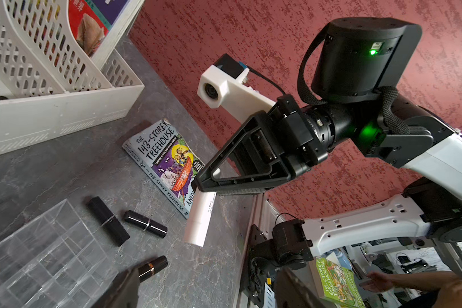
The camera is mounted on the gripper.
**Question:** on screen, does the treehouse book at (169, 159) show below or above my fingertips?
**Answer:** above

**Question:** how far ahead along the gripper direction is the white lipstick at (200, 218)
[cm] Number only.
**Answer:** 6.5

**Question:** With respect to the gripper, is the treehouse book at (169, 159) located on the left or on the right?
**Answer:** left

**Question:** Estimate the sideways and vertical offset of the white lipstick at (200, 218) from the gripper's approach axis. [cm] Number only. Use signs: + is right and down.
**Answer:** [-0.6, 2.0]

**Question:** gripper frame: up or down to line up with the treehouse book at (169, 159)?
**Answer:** down

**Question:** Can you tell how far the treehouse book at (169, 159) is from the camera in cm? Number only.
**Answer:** 42.5

